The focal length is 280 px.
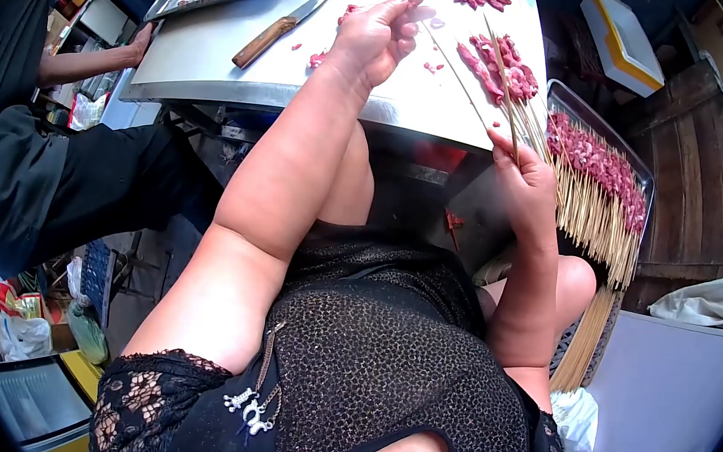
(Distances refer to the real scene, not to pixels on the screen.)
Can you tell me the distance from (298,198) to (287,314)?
4.24 inches

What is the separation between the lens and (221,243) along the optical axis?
227 mm

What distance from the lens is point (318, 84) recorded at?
9.10 inches

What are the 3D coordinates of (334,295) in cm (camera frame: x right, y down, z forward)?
(-2.5, 6.5, 25.1)

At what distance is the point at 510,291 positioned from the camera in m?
0.30

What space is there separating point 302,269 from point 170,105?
2.254 ft

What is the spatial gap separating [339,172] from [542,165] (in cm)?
22.0

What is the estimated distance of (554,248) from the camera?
253 mm

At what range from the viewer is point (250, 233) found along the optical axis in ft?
0.80

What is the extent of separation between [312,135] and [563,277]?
1.263 feet

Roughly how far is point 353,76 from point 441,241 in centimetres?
67.0

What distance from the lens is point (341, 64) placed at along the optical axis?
0.22 metres

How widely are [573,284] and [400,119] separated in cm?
34.7

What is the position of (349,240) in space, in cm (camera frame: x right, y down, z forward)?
(-1.7, 2.0, 38.4)

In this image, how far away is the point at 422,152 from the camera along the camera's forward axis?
2.324ft

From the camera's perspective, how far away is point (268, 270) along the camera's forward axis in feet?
0.82

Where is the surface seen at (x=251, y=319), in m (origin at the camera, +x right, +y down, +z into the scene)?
(-0.086, 0.074, 0.196)

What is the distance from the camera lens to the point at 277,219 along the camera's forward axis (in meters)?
0.25
